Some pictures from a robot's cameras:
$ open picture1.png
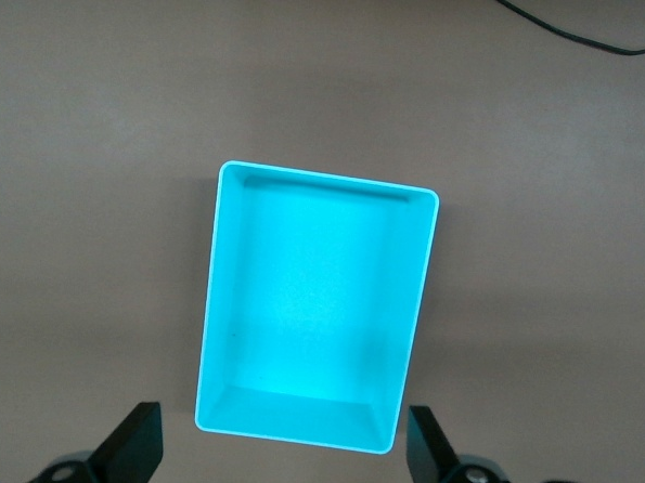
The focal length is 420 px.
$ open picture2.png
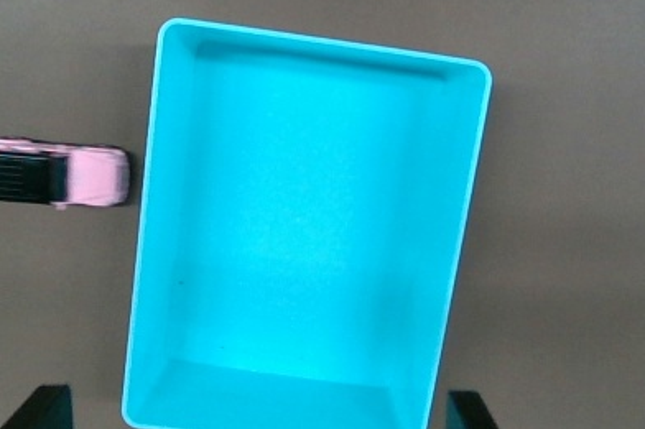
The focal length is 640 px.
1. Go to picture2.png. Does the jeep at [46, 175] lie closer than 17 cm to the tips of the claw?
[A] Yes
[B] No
B
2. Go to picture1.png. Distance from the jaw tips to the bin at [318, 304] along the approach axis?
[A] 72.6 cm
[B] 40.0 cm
B
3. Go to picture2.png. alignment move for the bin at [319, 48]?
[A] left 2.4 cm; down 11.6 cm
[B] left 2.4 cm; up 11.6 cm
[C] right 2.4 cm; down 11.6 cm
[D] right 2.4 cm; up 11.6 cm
D
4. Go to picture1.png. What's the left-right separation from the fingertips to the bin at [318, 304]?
Right 1.7 cm
